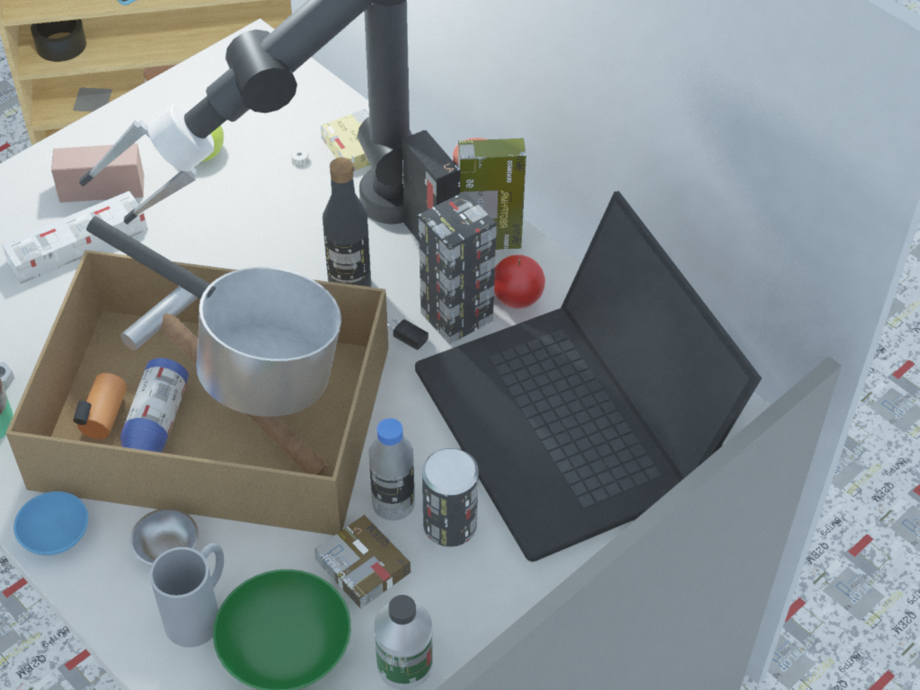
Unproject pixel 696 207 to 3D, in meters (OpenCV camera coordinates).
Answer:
(0.310, -0.180, 2.057)

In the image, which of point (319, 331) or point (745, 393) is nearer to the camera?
point (745, 393)

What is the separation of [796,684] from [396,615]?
1180 mm

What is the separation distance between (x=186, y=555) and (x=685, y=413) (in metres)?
0.62

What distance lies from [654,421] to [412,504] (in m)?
0.32

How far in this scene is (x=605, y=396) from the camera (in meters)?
2.04

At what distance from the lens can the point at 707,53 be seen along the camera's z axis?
1.88 metres

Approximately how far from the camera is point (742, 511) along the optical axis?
1974 millimetres

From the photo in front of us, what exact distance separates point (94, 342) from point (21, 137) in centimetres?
152.8

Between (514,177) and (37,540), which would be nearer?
(37,540)

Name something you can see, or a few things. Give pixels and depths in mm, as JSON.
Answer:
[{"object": "bowl", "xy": [163, 534], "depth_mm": 1910}, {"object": "gear", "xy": [299, 157], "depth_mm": 2307}]

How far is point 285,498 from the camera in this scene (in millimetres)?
1868

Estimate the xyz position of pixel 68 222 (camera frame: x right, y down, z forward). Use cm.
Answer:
(-54.7, -17.1, 219.4)

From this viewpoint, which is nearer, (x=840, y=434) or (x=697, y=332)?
(x=697, y=332)

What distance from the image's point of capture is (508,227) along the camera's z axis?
2180 mm

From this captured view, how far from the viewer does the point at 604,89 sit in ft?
6.78

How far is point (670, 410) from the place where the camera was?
1.95 meters

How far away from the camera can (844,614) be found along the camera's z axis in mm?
2735
